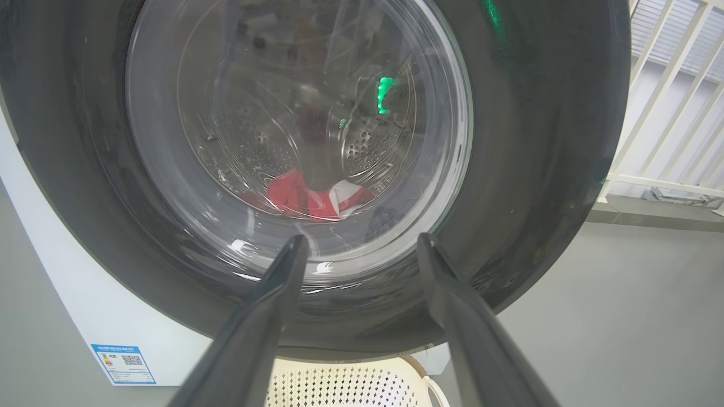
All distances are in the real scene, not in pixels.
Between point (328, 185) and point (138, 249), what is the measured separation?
0.236 m

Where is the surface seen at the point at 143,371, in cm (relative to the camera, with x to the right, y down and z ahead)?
(-36.3, 25.1, 43.5)

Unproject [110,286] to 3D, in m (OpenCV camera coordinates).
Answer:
(-0.327, 0.086, 0.340)

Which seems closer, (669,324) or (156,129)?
(156,129)

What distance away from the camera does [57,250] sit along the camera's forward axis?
0.997 ft

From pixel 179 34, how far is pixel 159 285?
26.6cm

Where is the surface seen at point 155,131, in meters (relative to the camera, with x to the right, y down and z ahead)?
(-0.214, -0.091, 0.274)

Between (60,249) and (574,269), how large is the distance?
4.554ft

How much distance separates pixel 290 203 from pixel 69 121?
0.773 feet

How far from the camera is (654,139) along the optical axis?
4.556ft

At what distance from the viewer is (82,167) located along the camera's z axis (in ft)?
0.797

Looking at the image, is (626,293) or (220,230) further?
(626,293)

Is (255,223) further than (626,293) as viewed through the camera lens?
No

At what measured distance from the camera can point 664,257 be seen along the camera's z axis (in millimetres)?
1197

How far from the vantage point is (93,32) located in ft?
0.668

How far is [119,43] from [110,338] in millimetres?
401

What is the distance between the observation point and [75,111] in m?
0.225

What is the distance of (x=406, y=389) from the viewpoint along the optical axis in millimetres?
456

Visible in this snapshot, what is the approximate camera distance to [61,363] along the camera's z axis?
0.482m

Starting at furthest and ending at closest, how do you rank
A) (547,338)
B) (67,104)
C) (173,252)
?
(547,338) > (173,252) > (67,104)

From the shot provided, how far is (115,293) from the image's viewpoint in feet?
1.137

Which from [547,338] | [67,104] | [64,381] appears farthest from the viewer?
[547,338]

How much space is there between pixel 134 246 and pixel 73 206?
0.216ft
